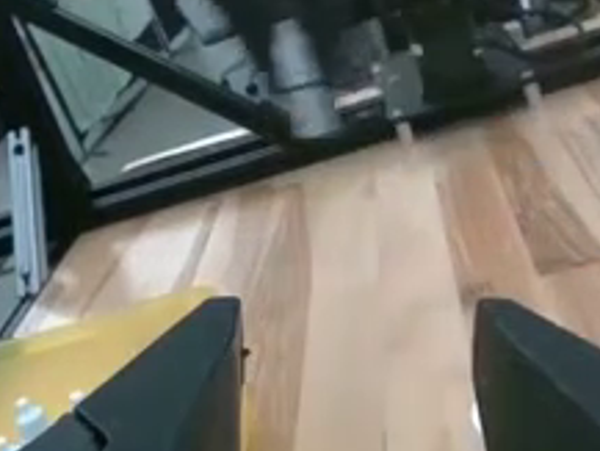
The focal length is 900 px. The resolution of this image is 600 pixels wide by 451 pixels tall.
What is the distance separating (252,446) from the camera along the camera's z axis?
428 mm

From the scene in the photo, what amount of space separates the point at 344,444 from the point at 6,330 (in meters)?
0.338

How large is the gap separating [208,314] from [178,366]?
1.6cm

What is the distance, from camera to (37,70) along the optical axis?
0.743m

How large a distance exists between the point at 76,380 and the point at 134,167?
40.1 cm

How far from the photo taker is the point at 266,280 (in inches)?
23.08

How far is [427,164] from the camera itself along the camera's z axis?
0.676m

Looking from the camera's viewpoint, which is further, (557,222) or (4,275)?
(4,275)

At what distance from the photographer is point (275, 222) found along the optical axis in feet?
2.199

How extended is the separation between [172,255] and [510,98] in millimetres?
302

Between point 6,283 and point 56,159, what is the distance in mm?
113

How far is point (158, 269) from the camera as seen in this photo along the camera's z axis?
2.155 ft

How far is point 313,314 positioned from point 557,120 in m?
0.270

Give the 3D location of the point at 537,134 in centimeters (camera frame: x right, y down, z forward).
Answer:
(17.4, -6.8, 66.4)

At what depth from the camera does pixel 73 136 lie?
788 millimetres

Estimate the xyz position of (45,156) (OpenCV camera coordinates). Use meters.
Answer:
(-0.218, -0.060, 0.757)

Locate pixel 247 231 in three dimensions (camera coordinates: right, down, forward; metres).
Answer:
(-0.040, 0.003, 0.671)

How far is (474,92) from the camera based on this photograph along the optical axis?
0.727 m

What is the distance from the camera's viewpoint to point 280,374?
0.476m
